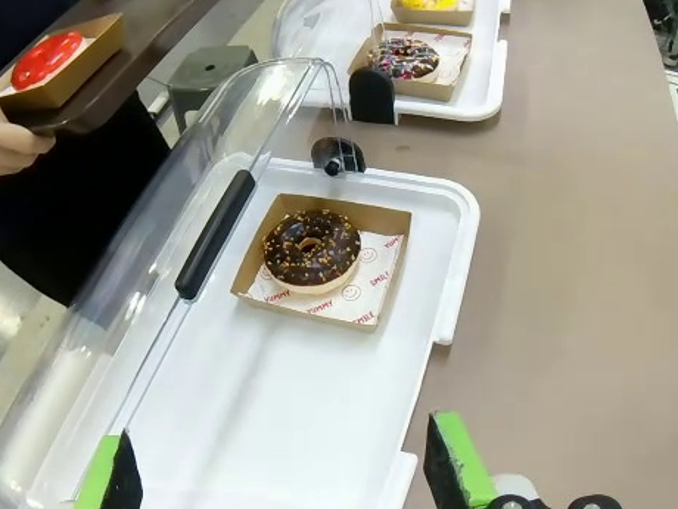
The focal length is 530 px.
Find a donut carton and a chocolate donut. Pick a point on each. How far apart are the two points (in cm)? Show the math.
Donut carton: pixel (358, 303), depth ≈ 48.1 cm
Chocolate donut: pixel (313, 250), depth ≈ 49.1 cm
Gap across the image ≈ 6.4 cm
Depth gap = 49.1 − 48.1 = 1.0 cm
Straight-line distance = √(gap across the image² + depth gap²) = √(6.4² + 1.0²) = 6.5 cm
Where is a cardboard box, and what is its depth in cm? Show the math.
Position in the image: (378, 220)
Edges: (253, 242), (398, 274)
Apparent size = √((398 − 253)² + (274 − 242)²) = 148 px
True size ≈ 14.5 cm
Depth = focal length × true size / apparent size = 530 × 14.5 / 148 = 51.9 cm
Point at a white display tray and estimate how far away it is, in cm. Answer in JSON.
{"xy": [266, 416], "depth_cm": 44.1}
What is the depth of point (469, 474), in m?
0.106
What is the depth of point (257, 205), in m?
0.569
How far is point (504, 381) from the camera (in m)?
0.416
